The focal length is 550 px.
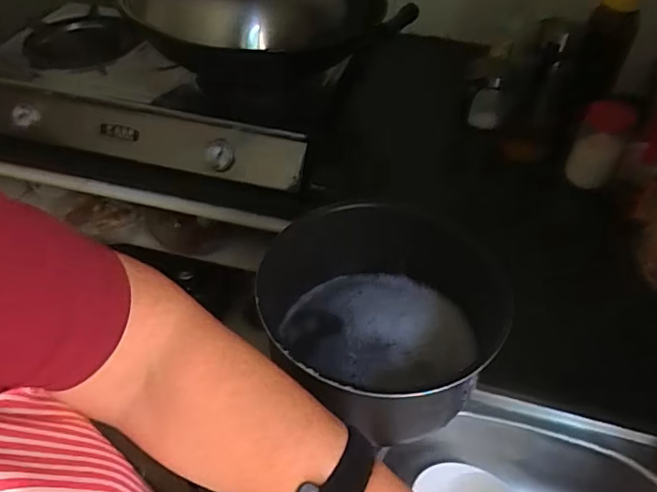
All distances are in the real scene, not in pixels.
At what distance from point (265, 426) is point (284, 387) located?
0.026 metres

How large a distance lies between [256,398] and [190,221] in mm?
893

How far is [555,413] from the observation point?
572 mm

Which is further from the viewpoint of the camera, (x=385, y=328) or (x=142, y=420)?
(x=385, y=328)

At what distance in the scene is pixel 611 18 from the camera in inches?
30.53

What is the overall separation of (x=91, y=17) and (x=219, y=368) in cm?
112.8

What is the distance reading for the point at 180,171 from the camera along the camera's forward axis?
0.974 m

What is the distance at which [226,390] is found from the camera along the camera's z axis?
0.956 feet

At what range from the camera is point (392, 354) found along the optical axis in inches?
22.71

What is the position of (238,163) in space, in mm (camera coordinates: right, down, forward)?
(-155, -142, 944)

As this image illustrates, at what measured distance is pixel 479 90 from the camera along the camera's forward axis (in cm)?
85.3

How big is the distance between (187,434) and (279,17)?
27.03 inches

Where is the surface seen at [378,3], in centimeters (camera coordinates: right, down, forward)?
(8.2, -39.6, 89.1)

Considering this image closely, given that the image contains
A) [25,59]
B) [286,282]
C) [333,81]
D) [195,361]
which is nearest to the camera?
[195,361]

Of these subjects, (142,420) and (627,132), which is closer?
(142,420)

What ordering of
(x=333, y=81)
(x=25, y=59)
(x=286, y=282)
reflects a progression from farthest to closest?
(x=25, y=59) > (x=333, y=81) > (x=286, y=282)

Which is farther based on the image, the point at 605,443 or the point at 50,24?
the point at 50,24

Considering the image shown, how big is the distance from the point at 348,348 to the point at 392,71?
50.7cm

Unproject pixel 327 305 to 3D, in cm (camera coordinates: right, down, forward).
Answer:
(-0.2, 6.9, 63.5)

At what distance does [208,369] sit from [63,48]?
41.83 inches

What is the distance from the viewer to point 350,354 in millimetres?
579

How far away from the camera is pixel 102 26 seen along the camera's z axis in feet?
3.772

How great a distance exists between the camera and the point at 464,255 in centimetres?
59.4
